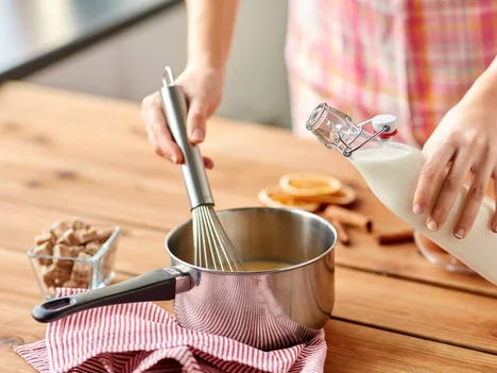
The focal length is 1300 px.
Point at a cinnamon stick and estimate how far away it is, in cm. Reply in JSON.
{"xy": [348, 217], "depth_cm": 148.4}
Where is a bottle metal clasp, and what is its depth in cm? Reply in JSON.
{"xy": [378, 128], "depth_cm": 118.7}
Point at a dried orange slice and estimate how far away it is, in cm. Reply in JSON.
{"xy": [285, 200], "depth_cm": 151.7}
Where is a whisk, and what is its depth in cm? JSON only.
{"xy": [198, 188], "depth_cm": 128.1}
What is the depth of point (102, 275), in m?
1.32
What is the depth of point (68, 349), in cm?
117.7
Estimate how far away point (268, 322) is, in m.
1.18
